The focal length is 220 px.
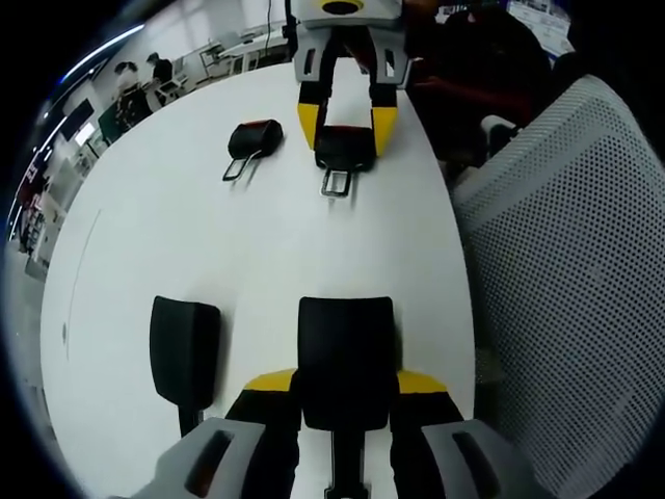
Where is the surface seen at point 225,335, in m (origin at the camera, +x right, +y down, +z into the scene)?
(-0.080, 0.051, 0.133)

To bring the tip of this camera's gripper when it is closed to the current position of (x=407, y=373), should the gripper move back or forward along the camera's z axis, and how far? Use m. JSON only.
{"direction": "back", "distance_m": 0.022}

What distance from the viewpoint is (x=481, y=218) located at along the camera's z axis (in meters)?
0.153

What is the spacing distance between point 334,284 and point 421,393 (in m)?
0.089

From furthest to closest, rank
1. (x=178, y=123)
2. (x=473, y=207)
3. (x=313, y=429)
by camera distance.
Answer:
(x=178, y=123) > (x=473, y=207) > (x=313, y=429)

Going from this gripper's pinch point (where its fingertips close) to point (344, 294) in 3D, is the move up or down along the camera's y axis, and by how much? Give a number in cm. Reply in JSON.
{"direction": "up", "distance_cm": 3.7}

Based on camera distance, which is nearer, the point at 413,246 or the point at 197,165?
the point at 413,246

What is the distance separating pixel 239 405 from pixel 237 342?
0.073m

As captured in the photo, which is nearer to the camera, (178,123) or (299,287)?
(299,287)

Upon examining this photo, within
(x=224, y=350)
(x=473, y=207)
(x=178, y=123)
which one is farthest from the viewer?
(x=178, y=123)

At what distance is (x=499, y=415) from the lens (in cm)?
10.5

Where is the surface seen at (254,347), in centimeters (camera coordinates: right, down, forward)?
(-5.8, 5.7, 13.0)

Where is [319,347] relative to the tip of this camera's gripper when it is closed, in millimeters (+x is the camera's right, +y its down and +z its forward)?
(-14, -17, -15)

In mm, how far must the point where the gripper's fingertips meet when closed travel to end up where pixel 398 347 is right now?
36

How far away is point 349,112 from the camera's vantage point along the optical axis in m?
0.222

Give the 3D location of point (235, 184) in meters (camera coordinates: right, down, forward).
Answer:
(-0.100, -0.073, 0.182)

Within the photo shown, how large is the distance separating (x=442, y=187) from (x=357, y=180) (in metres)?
0.077

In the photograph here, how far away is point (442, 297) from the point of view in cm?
14.0

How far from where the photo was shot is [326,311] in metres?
0.106

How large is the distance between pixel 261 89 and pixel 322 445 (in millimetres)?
458

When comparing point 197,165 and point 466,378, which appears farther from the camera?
point 197,165

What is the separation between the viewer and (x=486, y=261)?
0.147 m

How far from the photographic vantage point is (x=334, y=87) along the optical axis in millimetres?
256

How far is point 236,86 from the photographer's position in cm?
29.5

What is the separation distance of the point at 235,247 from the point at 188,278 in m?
0.050

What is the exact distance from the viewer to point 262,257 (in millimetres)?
154
